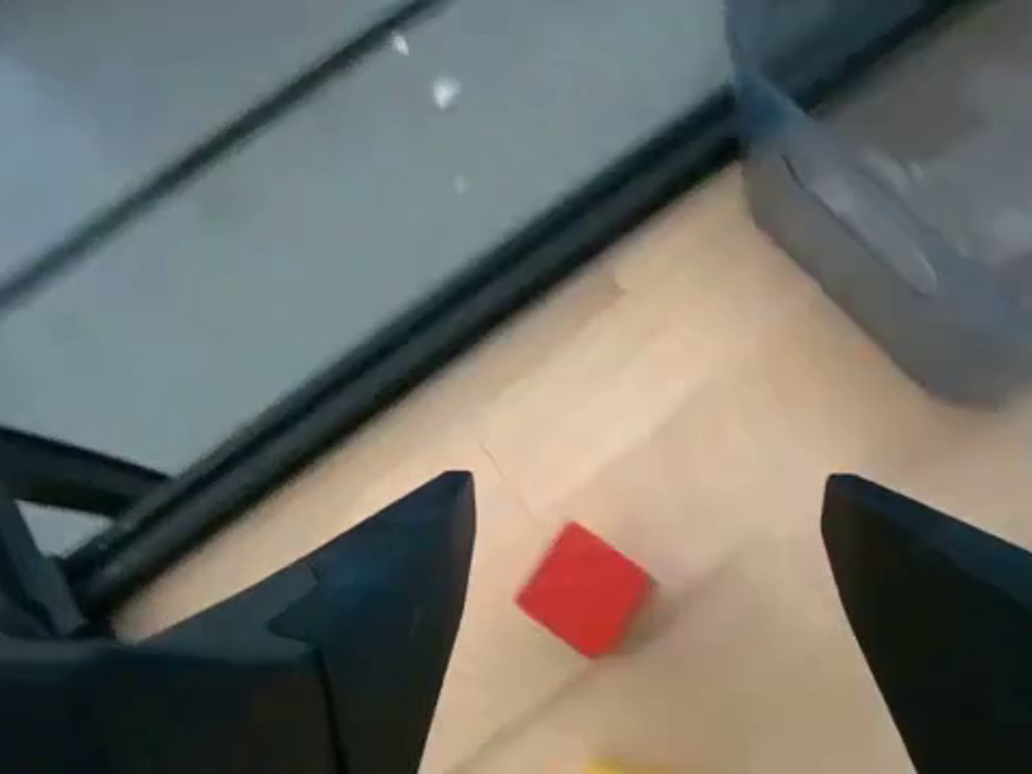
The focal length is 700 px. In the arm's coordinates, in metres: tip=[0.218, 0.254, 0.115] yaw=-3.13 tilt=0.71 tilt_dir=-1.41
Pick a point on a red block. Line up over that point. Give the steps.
Red block: at (588, 590)
Spot straight below the gripper: (667, 582)
Offset right in the picture ≈ -0.022 m
Offset up in the picture ≈ -0.004 m
Picture right, in the arm's axes = (cos(yaw), sin(yaw)) = (cos(-3.13), sin(-3.13)) = (-1.000, -0.012)
Picture up, in the arm's axes = (-sin(yaw), cos(yaw)) = (0.012, -1.000)
Move = offset right * picture right + offset up * picture up = -0.022 * (-1.000, -0.012) + (-0.004) * (0.012, -1.000) = (0.022, 0.004) m
Target = tip + move = (0.218, 0.254) + (0.022, 0.004) = (0.240, 0.258) m
Distance to move = sqrt(0.022^2 + 0.004^2) = 0.022 m
Lined up already (within 0.02 m)? 0.022 >= 0.02, so no
